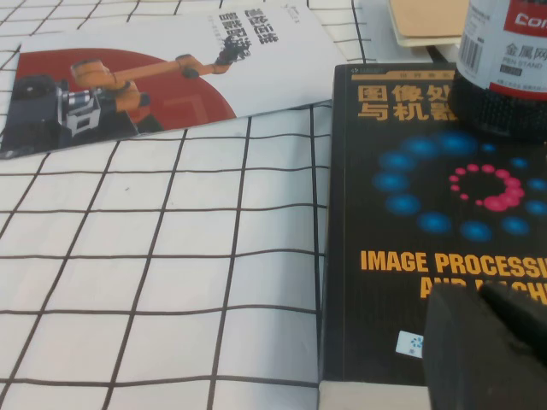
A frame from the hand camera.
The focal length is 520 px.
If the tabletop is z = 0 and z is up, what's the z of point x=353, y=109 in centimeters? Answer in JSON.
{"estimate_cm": 3.1}

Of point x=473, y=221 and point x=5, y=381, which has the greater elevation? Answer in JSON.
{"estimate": "point x=473, y=221"}

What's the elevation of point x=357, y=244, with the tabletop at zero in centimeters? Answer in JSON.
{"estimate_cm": 3.4}

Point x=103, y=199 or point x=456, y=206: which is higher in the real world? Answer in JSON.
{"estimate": "point x=456, y=206"}

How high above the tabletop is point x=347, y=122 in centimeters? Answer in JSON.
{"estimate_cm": 3.1}

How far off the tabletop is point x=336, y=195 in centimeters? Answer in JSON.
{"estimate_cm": 3.1}

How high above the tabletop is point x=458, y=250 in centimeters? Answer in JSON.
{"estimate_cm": 3.5}

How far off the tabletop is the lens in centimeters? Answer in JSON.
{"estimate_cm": 21.6}

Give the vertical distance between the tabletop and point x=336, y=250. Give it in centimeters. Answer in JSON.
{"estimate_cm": 3.2}

